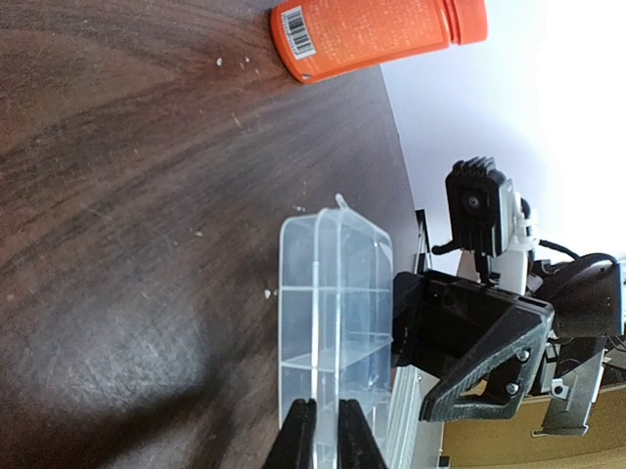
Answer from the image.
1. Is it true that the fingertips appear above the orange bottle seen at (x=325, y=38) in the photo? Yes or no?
No.
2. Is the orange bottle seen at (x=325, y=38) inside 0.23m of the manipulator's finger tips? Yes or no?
Yes.
